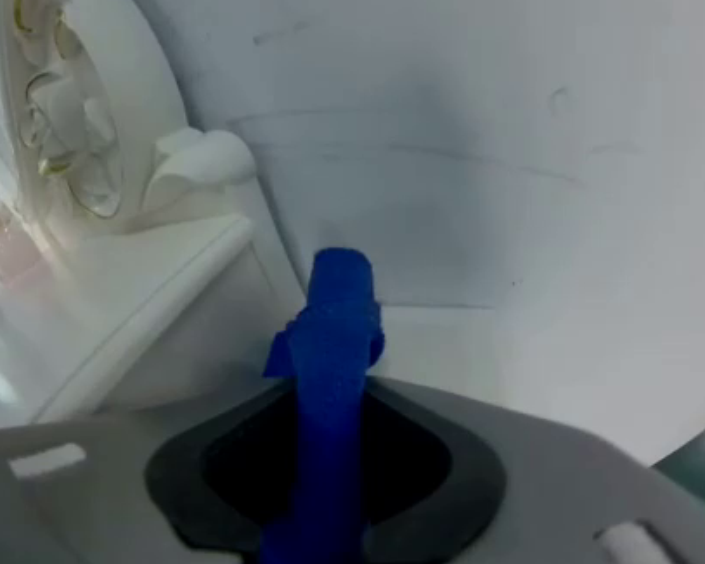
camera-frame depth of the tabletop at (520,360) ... 18 cm.
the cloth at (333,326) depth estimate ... 10 cm.
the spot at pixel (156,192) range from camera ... 11 cm.
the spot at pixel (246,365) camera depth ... 14 cm.
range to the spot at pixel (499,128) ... 9 cm.
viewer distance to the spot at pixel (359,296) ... 11 cm.
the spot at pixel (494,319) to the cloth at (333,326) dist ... 12 cm.
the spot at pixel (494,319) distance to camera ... 16 cm.
